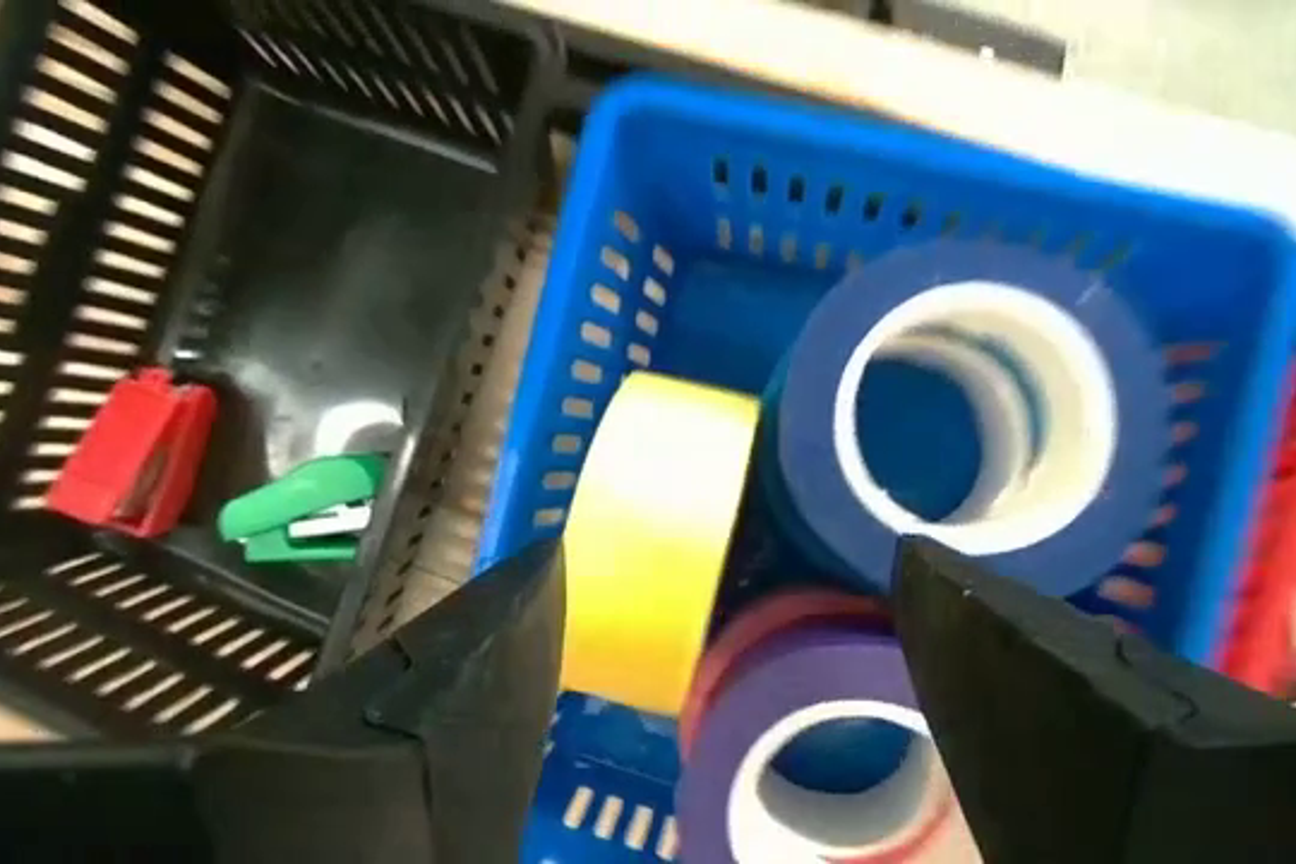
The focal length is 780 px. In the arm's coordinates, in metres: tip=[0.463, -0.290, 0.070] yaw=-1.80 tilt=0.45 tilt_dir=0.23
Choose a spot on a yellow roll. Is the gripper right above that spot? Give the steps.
Yellow roll: at (654, 541)
Where the gripper would land: (749, 560)
Offset right in the image: about -0.015 m
Offset up in the image: about 0.003 m
Image right, in the arm's axes = (cos(yaw), sin(yaw)) = (cos(-1.80), sin(-1.80)) = (-0.227, -0.974)
Image up, in the arm's axes = (-sin(yaw), cos(yaw)) = (0.974, -0.227)
Move = offset right * image right + offset up * image up = -0.015 * (-0.227, -0.974) + 0.003 * (0.974, -0.227) = (0.006, 0.014) m
Goal = tip + move = (0.463, -0.290) + (0.006, 0.014) = (0.469, -0.276) m
Distance to move = sqrt(0.006^2 + 0.014^2) = 0.015 m
Lined up (within 0.02 m)? 0.015 < 0.02, so yes
